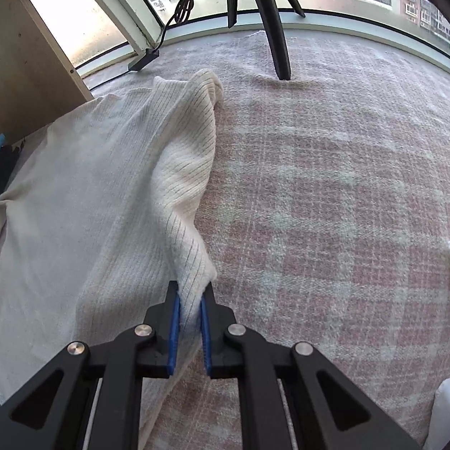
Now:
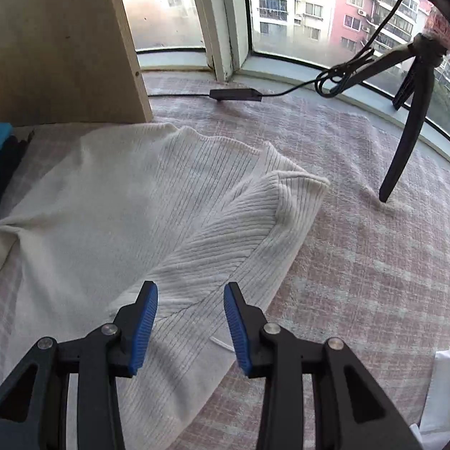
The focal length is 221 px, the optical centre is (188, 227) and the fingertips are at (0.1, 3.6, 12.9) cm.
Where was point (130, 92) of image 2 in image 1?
[73, 86]
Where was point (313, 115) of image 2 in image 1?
[212, 49]
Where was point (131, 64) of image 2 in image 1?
[66, 65]
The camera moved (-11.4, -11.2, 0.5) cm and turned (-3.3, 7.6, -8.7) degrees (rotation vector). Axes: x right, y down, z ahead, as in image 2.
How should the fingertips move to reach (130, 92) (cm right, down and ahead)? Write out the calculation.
Match in image 1: (73, 86)
Lens distortion: too large to triangulate
Estimated depth ≈ 21.5 cm
Right of the camera ≈ -6.7 cm
Down from the camera ≈ -15.6 cm
Offset = (right, down, depth) − fingertips = (-6.7, -15.6, 21.5) − (0.1, 3.6, 12.9) = (-6.8, -19.2, 8.6) cm
Between the fingers? no
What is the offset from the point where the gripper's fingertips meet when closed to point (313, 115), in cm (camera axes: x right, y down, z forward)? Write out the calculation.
Match in image 1: (212, 49)
Lens distortion: too large to triangulate
Estimated depth ≈ 21.2 cm
Right of the camera ≈ 15.2 cm
Down from the camera ≈ -13.6 cm
Offset = (right, down, depth) − fingertips = (15.2, -13.6, 21.2) − (0.1, 3.6, 12.9) = (15.1, -17.2, 8.3) cm
Between the fingers? no
